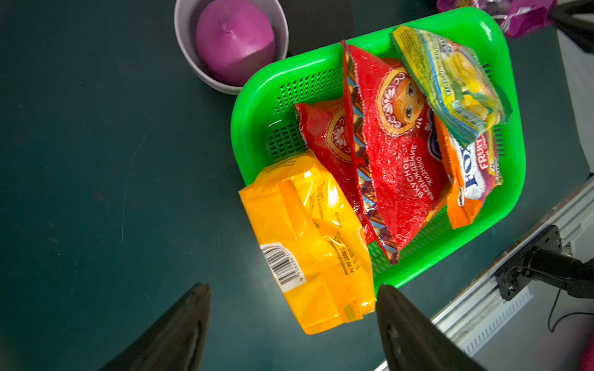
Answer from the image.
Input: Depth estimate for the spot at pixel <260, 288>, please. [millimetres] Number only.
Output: 304
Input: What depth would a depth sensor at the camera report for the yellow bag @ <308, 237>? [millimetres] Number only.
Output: 156
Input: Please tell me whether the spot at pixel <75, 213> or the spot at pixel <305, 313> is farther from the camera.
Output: spot at pixel <75, 213>
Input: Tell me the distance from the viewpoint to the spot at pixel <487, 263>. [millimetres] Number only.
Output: 432
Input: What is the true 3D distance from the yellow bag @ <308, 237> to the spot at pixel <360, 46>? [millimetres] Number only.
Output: 188
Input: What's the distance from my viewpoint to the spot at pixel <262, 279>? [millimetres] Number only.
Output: 304
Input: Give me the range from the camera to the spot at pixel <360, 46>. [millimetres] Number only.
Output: 214
